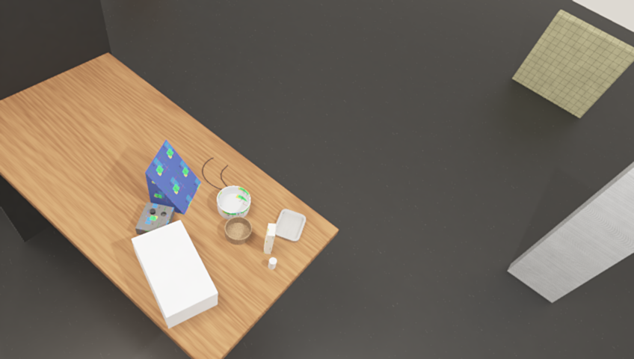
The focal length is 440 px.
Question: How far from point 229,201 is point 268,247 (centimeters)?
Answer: 20 centimetres

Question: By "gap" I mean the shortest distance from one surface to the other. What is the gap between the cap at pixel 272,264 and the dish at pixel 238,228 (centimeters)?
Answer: 9 centimetres

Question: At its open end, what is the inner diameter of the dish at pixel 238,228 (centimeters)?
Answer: 7 centimetres

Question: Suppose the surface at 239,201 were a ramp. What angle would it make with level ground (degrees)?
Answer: 0 deg

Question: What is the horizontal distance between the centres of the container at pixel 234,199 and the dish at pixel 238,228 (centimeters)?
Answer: 9 centimetres

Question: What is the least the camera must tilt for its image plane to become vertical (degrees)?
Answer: 51 deg

